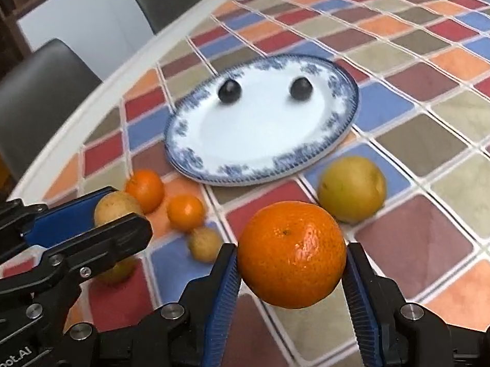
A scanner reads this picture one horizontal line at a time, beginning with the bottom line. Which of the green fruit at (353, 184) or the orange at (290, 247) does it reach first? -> The orange
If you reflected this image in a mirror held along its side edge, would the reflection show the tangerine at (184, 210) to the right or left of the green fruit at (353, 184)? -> Right
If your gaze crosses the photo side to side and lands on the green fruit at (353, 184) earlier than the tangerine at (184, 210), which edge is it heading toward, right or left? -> Left
